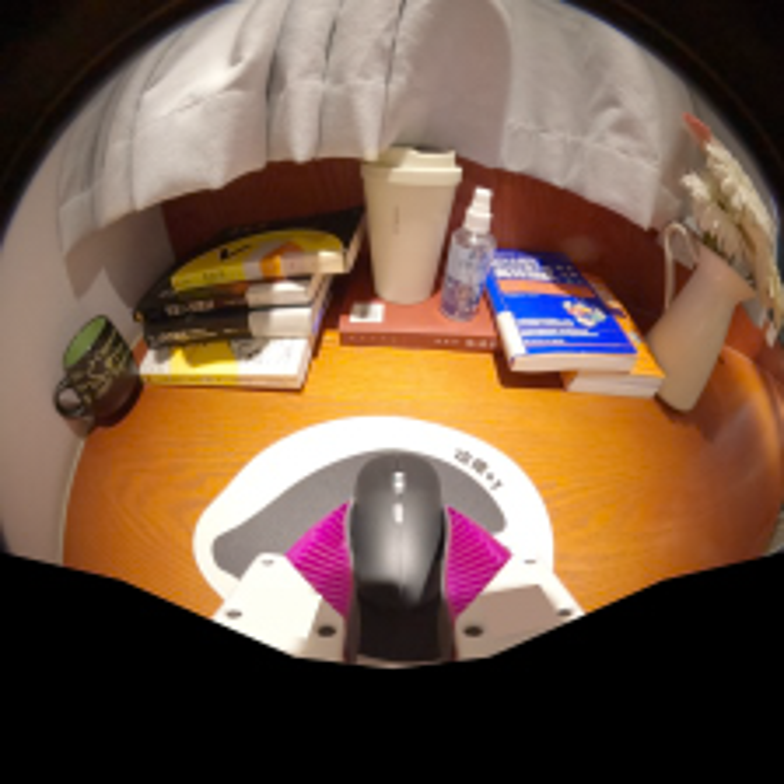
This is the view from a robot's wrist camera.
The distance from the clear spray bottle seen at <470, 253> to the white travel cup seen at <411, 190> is 0.08 m.
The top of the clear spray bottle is 0.15 m above the table.
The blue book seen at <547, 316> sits 0.28 m from the camera.
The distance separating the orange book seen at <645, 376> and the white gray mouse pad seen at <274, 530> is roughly 0.39 m.
